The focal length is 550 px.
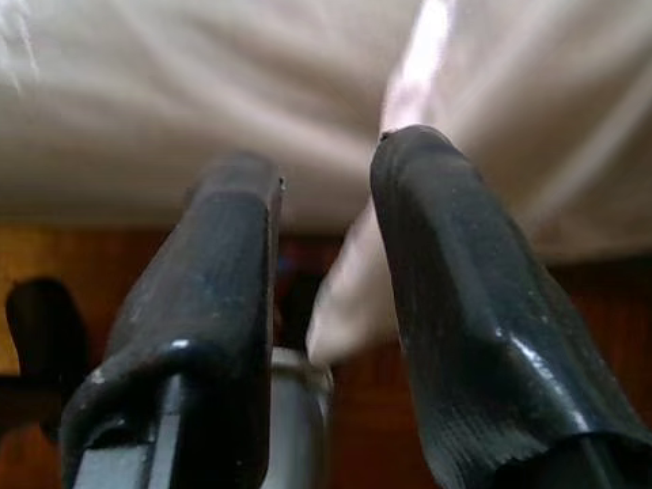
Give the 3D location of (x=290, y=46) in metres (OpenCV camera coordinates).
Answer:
(-0.013, -0.074, 0.202)

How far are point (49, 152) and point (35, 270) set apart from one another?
520 millimetres

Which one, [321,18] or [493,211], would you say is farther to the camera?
[321,18]

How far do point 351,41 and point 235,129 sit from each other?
0.181 feet

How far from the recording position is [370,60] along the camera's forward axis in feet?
0.662

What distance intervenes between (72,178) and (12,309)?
20.73 inches

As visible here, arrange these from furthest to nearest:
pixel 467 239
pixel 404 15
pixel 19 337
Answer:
pixel 19 337
pixel 404 15
pixel 467 239

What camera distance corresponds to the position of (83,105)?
0.680ft

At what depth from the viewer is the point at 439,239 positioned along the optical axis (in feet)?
0.215

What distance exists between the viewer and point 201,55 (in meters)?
0.203

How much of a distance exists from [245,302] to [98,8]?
0.184m

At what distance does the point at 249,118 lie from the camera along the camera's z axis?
210mm

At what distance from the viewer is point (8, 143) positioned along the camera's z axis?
0.701 feet

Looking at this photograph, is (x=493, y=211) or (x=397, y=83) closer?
(x=493, y=211)

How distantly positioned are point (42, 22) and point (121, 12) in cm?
3.0

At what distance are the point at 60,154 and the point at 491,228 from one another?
201mm

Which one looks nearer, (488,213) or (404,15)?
(488,213)

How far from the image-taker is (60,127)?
211mm

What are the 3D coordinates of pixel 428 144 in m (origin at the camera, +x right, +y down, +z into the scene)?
(0.016, -0.015, 0.083)

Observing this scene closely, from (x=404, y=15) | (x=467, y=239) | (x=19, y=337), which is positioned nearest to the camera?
(x=467, y=239)

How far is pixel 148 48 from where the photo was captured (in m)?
0.202

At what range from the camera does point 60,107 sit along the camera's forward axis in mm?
208

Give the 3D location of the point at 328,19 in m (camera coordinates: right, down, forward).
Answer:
(0.001, -0.083, 0.200)
